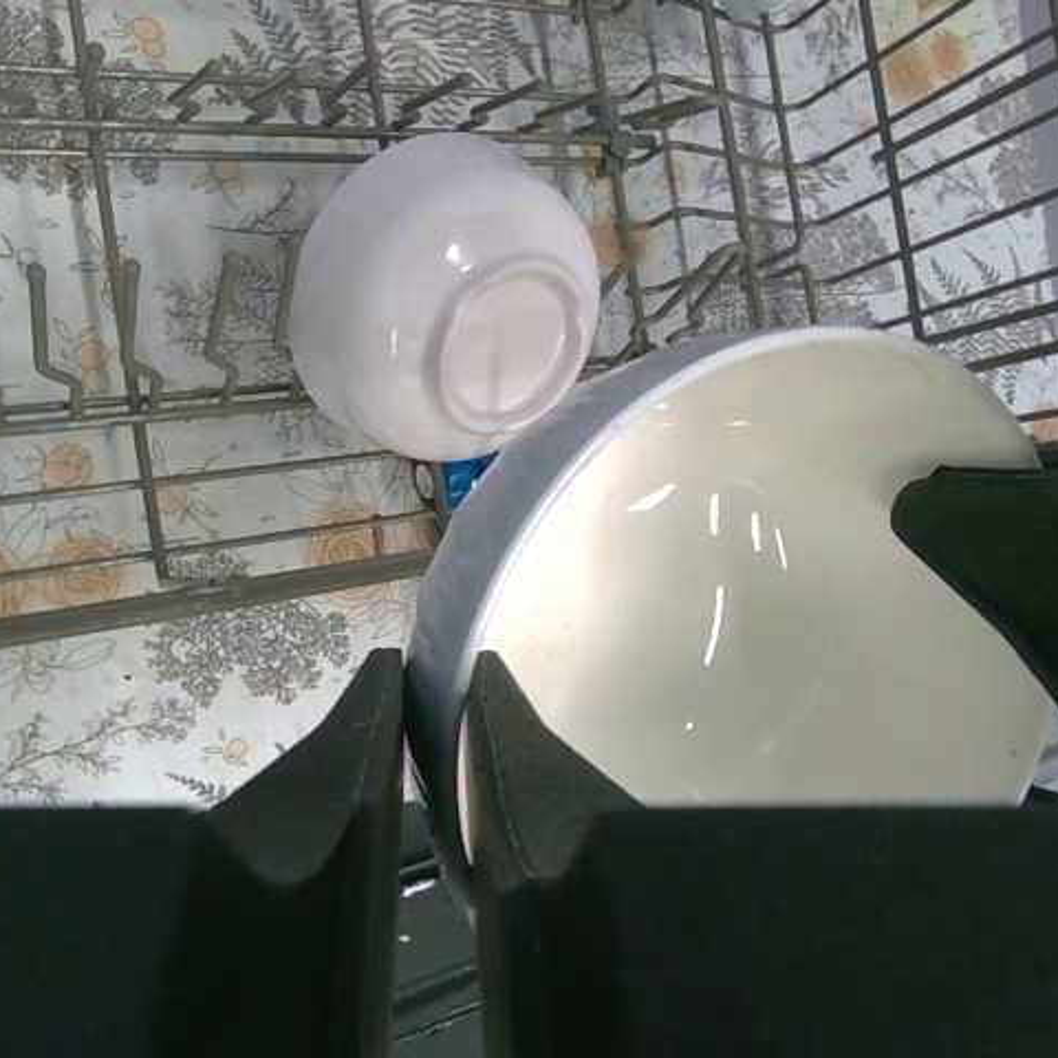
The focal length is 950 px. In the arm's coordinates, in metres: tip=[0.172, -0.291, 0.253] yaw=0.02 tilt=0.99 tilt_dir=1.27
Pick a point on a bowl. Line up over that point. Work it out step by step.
Bowl: at (448, 274)
Going straight down, the gripper lands at: (177, 611)
Gap right in the image ≈ 0.056 m
Gap up in the image ≈ 0.104 m
Image right, in the arm's axes = (cos(yaw), sin(yaw)) = (cos(0.02), sin(0.02)) = (1.000, 0.020)
Image up, in the arm's axes = (-sin(yaw), cos(yaw)) = (-0.020, 1.000)
Move = gap right × image right + gap up × image up = 0.056 × (1.000, 0.020) + 0.104 × (-0.020, 1.000) = (0.054, 0.105) m
Target = tip + move = (0.172, -0.291) + (0.054, 0.105) = (0.226, -0.186) m
Length of the move = √(0.054² + 0.105²) = 0.118 m
Lined up before moving (within 0.02 m)? 0.118 ≥ 0.02, so no
